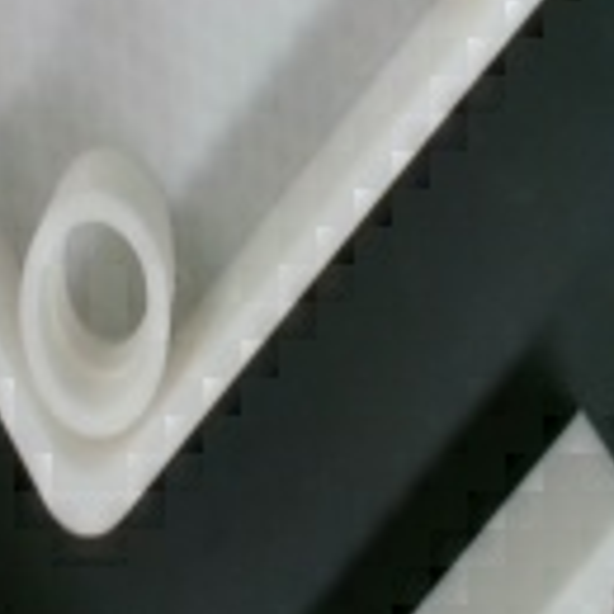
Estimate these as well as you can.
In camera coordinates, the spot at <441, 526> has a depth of 0.216 m.
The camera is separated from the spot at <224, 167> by 0.188 m.
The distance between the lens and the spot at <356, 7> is 0.185 m.
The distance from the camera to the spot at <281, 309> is 0.168 m.
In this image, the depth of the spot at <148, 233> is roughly 0.167 m.
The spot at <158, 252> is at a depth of 0.169 m.
